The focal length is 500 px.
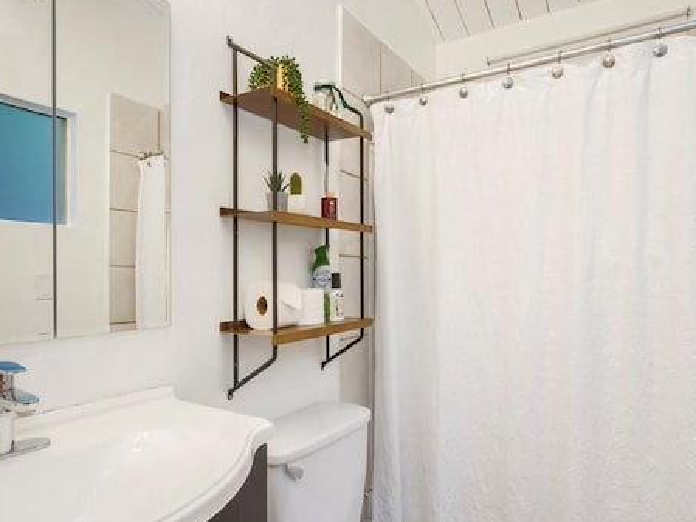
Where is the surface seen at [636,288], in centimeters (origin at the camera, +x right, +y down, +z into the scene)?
(83, 8, 145)

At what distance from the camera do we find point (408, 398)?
1.80 meters

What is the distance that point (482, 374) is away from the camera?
65.4 inches

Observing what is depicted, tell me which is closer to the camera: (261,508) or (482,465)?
(261,508)

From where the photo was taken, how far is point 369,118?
193 centimetres

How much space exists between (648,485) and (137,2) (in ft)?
5.94

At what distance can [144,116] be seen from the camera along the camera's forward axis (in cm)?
109

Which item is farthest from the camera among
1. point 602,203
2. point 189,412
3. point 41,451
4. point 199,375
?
point 602,203

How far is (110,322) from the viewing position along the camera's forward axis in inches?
40.1

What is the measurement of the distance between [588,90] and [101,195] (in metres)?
1.37

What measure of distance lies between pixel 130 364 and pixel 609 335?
130cm

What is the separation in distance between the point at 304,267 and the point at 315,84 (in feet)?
1.91

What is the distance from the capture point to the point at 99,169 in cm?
101

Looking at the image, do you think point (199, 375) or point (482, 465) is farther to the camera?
point (482, 465)

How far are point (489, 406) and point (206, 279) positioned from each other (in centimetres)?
101

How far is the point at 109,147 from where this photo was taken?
3.40ft

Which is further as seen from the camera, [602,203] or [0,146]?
[602,203]

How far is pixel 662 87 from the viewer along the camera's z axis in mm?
1435

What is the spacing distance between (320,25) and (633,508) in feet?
5.77

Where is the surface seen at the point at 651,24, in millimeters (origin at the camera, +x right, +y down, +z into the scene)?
(1223, -953, 2061)

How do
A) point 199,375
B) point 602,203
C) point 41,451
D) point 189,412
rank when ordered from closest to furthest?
1. point 41,451
2. point 189,412
3. point 199,375
4. point 602,203

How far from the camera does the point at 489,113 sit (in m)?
1.67

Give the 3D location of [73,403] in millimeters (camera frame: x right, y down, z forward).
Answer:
(-524, 273, 948)
